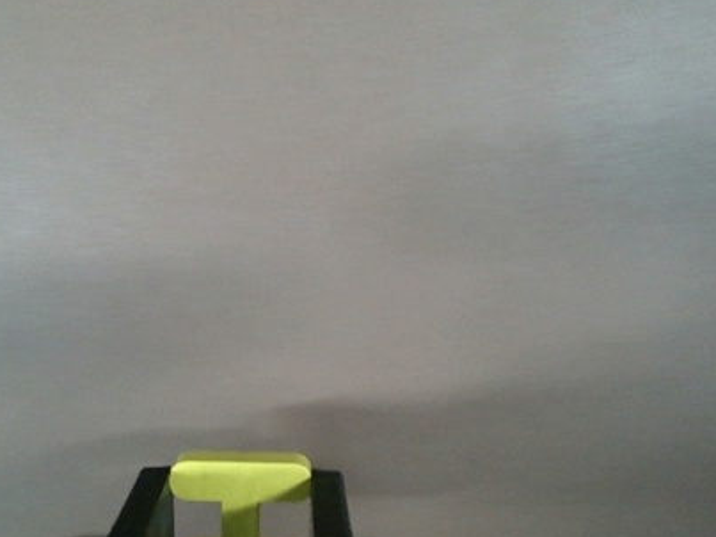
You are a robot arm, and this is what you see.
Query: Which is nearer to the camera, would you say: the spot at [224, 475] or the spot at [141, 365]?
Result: the spot at [224, 475]
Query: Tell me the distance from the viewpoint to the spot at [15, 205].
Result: about 18.9 cm
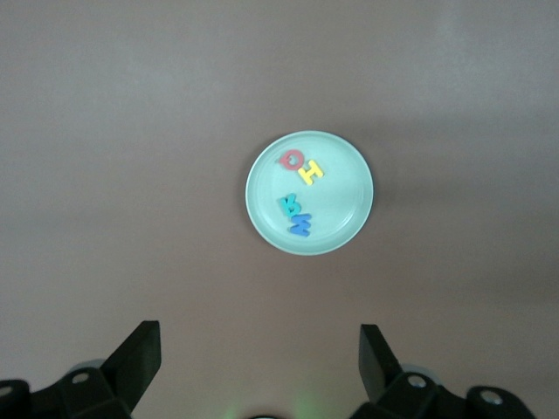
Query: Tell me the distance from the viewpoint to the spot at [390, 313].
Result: about 62.6 cm
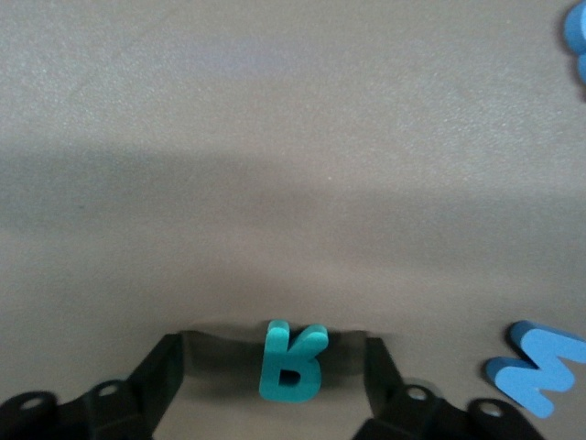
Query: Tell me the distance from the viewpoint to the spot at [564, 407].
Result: about 15.7 cm
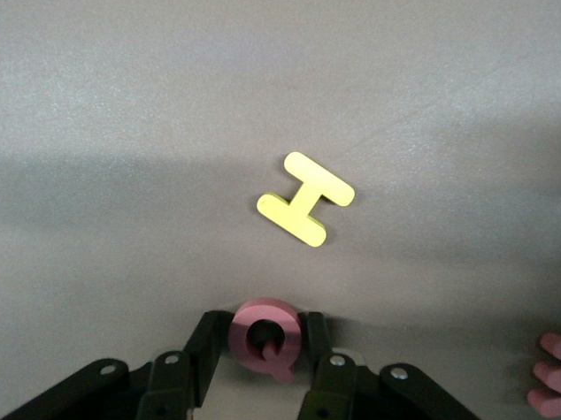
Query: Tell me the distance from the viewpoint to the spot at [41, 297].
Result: about 15.6 cm
